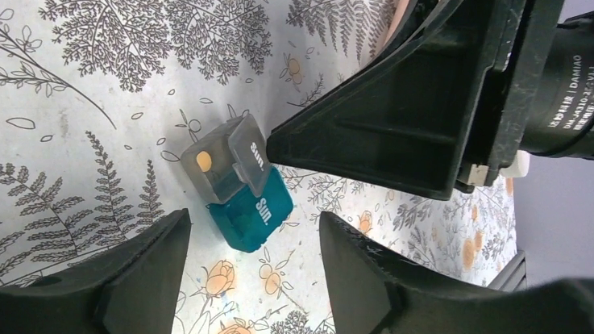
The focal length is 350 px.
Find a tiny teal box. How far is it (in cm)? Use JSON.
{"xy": [253, 212], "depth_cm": 16.5}
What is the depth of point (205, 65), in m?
0.177
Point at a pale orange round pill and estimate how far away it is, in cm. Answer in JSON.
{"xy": [204, 161], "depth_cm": 15.3}
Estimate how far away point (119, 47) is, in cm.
14.8
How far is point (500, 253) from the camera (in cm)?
52.0
